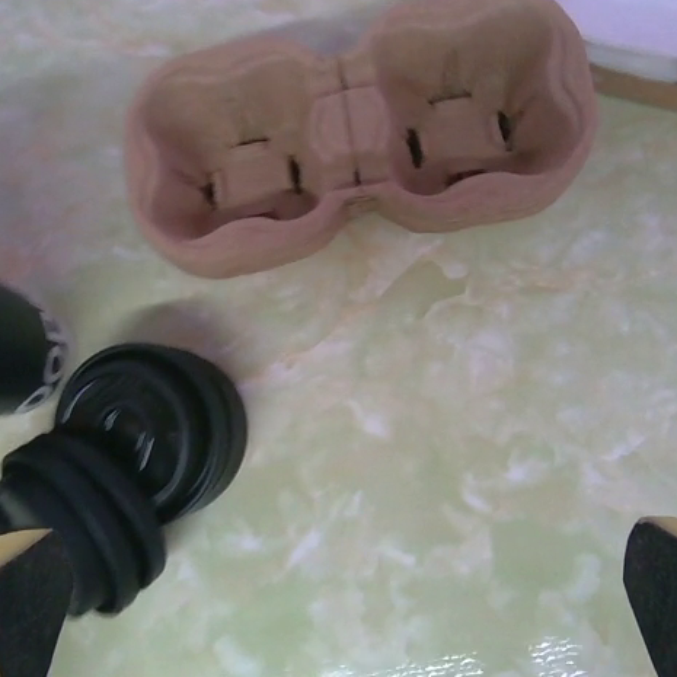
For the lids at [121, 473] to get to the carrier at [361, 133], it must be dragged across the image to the right.
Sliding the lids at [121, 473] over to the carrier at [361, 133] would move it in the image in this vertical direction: up.
